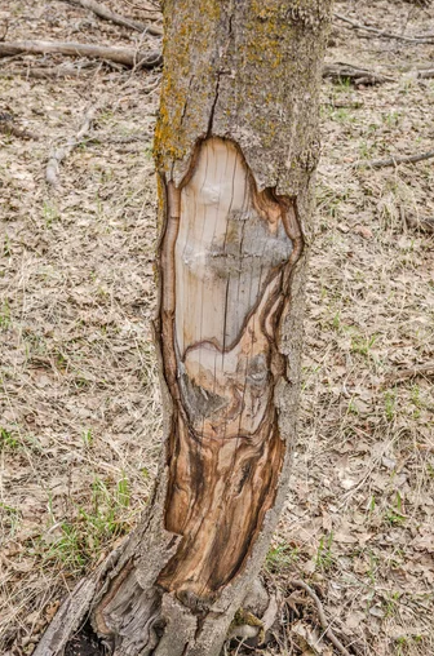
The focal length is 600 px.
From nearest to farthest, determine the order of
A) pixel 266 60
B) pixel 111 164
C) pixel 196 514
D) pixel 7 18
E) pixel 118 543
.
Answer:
1. pixel 266 60
2. pixel 196 514
3. pixel 118 543
4. pixel 111 164
5. pixel 7 18

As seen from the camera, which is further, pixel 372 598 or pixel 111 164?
pixel 111 164

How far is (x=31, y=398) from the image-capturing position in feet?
10.8

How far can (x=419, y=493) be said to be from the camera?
2.99 metres

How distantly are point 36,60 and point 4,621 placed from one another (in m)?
6.10

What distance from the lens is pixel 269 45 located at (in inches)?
46.7

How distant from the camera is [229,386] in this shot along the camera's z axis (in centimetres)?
150

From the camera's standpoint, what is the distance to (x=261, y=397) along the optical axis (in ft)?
5.05

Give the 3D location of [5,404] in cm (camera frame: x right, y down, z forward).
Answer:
(-113, 41, 320)

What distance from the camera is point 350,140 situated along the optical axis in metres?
5.55

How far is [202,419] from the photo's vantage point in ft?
5.13

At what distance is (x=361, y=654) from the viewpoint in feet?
7.73

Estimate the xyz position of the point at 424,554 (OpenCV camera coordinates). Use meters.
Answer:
(0.98, 1.07, 2.77)

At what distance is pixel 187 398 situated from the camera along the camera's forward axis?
5.10 feet

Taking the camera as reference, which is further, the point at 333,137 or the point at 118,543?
the point at 333,137

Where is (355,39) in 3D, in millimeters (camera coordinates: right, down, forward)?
(1763, -3657, 7683)

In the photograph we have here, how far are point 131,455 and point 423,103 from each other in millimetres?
4941

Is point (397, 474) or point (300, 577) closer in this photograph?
point (300, 577)

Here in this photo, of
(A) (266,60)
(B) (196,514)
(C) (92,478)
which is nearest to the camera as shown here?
(A) (266,60)

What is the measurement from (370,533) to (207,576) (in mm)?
1266

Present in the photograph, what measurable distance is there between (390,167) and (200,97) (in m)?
4.33

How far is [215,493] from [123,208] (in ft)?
11.3

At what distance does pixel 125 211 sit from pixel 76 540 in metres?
2.90
